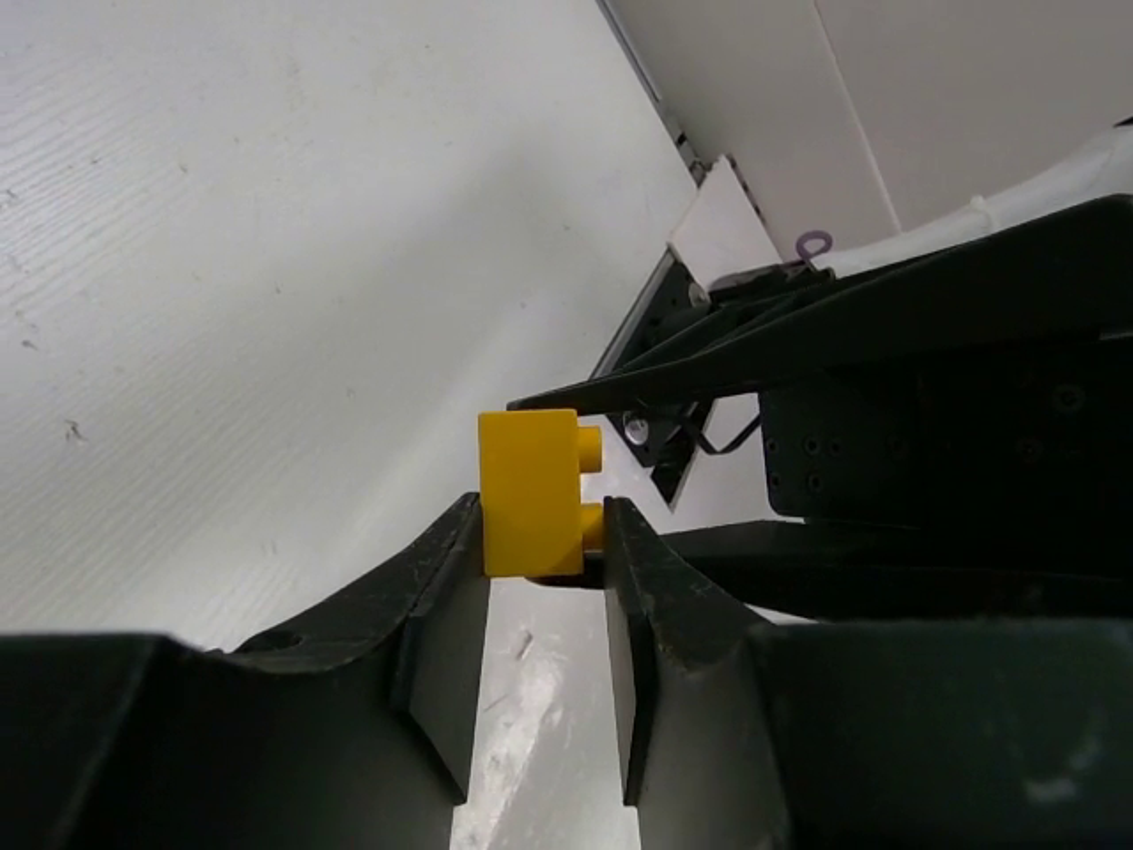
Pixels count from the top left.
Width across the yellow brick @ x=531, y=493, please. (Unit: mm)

About 20 mm

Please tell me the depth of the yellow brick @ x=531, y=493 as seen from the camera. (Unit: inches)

About 5.5 in

